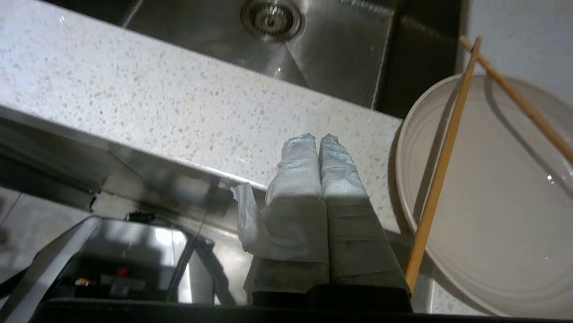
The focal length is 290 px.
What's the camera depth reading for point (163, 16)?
52.7 cm
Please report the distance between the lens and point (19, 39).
22.3 cm
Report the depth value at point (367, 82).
53.0 cm
